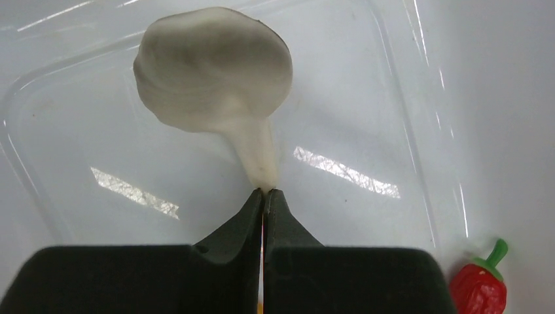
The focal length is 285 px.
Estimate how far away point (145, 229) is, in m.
0.150
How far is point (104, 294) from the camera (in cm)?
3.0
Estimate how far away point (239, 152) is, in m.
0.147
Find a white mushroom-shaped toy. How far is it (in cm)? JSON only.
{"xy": [216, 72], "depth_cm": 11.7}
